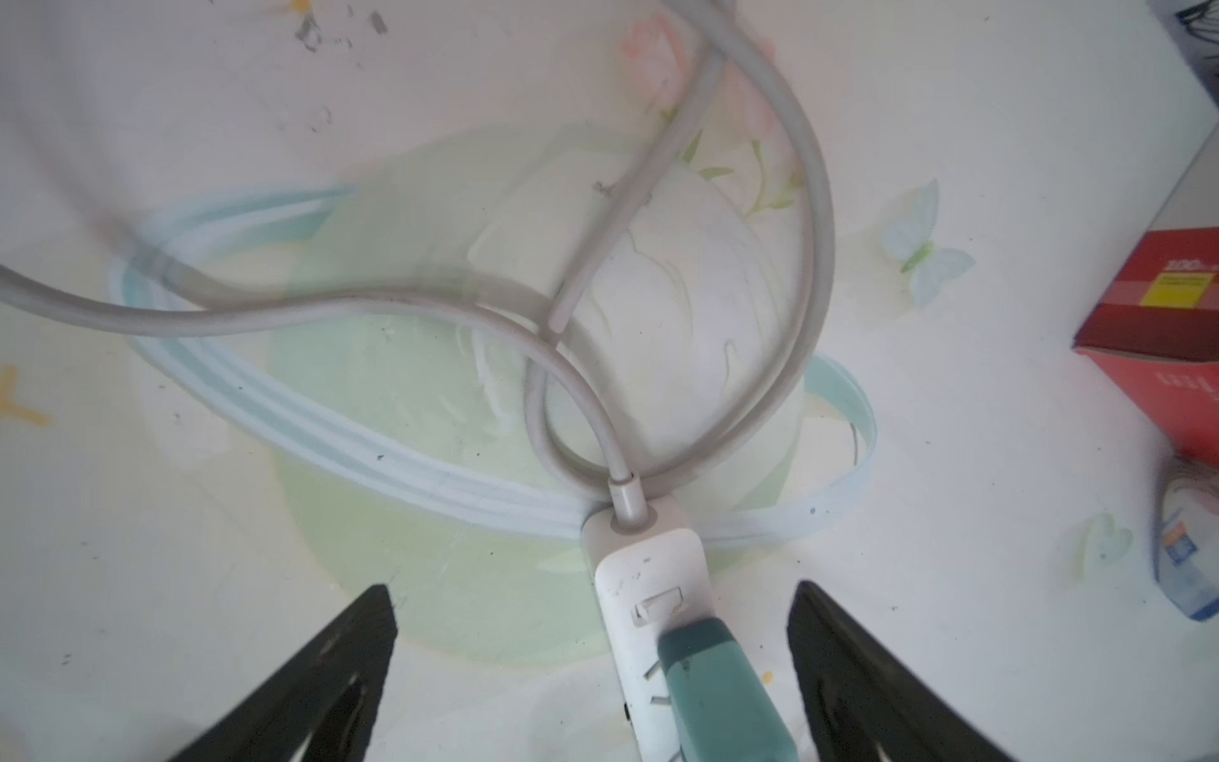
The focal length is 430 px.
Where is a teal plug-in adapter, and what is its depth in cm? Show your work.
Pixel: (713, 691)
Opposite edges: (672, 709), (764, 686)
Size in pixels = √((764 − 672)² + (709 − 686)²) = 95 px
Physical size ≈ 2.9 cm
Depth = focal length × physical size ÷ size in pixels = 430 × 2.9 ÷ 95 = 13.1 cm
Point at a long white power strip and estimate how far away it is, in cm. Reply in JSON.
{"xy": [616, 580], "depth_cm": 14.7}
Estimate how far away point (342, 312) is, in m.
0.138
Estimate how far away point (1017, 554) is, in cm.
21.7
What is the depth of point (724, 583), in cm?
18.7
